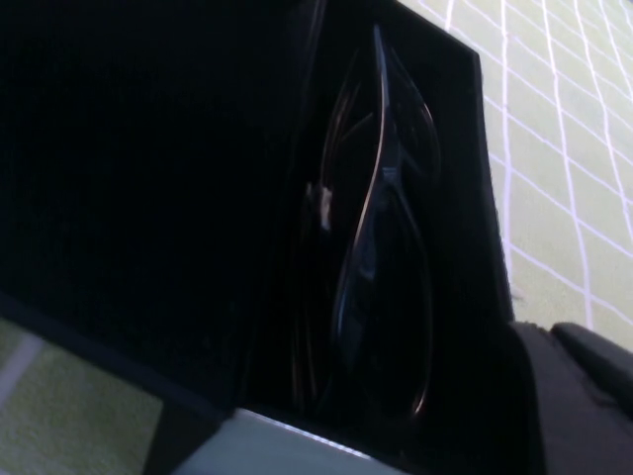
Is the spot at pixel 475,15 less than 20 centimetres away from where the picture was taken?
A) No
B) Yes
A
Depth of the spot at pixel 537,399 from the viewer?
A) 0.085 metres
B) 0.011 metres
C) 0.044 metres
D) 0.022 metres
A
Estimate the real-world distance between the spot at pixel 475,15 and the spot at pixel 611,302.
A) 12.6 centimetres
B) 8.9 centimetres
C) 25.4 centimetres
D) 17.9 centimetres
D
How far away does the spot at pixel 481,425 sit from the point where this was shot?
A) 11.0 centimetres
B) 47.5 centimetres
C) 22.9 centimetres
A
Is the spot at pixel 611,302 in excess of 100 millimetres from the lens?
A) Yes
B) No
A
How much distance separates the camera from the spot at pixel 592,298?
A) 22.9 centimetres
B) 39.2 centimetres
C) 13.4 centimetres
A
